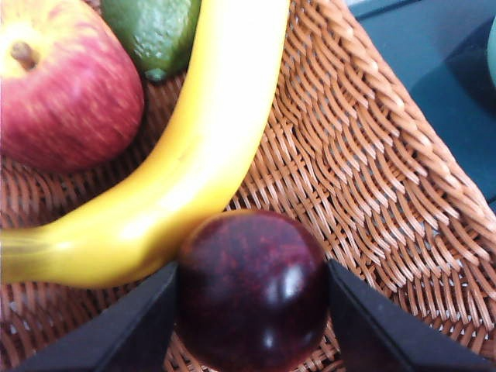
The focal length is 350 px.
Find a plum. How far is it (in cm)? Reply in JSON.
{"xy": [253, 291], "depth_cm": 10.3}
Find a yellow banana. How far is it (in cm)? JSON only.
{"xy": [194, 147], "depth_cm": 14.7}
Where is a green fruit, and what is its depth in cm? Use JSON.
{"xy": [155, 27], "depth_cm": 16.3}
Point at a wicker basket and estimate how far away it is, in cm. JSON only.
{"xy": [372, 178], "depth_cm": 16.8}
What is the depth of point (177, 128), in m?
0.155
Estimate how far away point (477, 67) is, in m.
0.234
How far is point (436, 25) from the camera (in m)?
0.242
